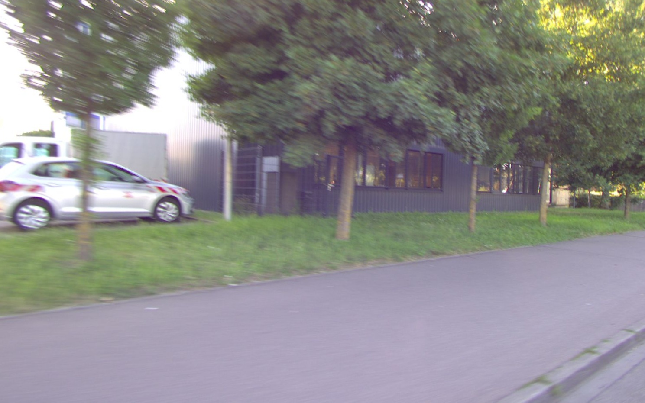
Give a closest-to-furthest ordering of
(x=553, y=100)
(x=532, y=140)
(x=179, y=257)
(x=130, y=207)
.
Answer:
(x=179, y=257) < (x=130, y=207) < (x=553, y=100) < (x=532, y=140)

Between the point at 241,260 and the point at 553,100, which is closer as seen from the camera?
the point at 241,260

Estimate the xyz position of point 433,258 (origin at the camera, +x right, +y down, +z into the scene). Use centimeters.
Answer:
(216, 106, 827)

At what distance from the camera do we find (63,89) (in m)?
5.37

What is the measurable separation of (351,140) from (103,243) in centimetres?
478

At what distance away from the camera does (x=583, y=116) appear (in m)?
13.1

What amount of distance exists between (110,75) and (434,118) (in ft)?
15.8

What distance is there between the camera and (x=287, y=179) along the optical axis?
12122 millimetres

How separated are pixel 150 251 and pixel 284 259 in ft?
6.68

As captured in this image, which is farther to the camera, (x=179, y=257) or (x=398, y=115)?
(x=179, y=257)

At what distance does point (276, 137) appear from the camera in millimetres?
7338

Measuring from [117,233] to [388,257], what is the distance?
4901mm

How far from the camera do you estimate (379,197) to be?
55.4ft

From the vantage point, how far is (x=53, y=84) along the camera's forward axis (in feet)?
17.3

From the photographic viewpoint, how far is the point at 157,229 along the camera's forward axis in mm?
8195

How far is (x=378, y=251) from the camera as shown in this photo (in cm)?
811

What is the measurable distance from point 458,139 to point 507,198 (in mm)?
15979

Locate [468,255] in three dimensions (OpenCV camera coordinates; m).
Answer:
(3.05, 1.08, 8.87)

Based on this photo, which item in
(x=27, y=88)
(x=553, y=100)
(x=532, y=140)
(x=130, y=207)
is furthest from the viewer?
(x=532, y=140)

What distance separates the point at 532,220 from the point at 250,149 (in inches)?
388

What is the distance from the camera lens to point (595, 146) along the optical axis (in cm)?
1448

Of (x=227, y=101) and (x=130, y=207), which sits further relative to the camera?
(x=130, y=207)

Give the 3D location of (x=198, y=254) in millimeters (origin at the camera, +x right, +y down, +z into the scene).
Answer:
(-1859, 772, 6583)
